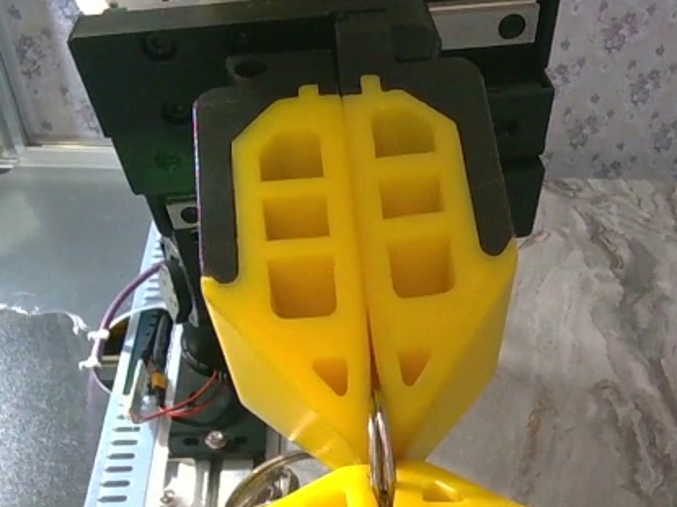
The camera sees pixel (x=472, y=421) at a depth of 49.6cm.
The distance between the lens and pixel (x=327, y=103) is 11.5cm.
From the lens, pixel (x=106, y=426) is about 47.9cm away.
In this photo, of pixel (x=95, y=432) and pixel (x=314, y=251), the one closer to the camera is pixel (x=314, y=251).
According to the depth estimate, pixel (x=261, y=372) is 10.0cm from the camera.
